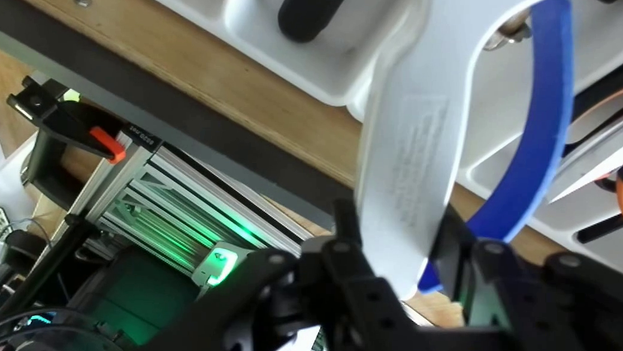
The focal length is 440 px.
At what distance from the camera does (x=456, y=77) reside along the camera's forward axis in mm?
130

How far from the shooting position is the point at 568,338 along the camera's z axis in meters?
0.084

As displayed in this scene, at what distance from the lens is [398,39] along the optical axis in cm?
13.2

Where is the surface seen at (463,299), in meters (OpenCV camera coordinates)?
(0.047, 0.038, 0.134)

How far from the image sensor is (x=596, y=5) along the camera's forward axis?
23.1 cm

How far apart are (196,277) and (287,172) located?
1.321 feet

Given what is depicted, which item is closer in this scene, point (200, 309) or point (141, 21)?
point (200, 309)

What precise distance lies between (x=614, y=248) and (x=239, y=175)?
0.288m

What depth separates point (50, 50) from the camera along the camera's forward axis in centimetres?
25.7

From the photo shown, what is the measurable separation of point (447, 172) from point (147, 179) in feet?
1.334

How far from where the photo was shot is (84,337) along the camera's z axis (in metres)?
0.515

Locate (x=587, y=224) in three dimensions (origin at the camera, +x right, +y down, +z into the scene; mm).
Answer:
(192, 34, 305)

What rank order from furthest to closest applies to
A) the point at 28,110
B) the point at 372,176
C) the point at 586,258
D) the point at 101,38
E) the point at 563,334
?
the point at 28,110
the point at 101,38
the point at 372,176
the point at 586,258
the point at 563,334

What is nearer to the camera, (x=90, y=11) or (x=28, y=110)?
(x=90, y=11)

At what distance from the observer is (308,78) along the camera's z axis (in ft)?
0.968

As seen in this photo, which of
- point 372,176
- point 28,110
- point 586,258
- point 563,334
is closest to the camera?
point 563,334

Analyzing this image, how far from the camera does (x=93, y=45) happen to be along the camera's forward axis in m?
0.265

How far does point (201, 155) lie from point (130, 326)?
39.6cm

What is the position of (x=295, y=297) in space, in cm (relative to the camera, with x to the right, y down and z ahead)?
(-0.4, 3.3, 11.7)

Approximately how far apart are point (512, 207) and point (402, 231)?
0.165 feet

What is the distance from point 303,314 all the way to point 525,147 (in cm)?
10.9

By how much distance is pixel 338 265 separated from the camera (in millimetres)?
118

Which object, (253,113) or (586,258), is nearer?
(586,258)
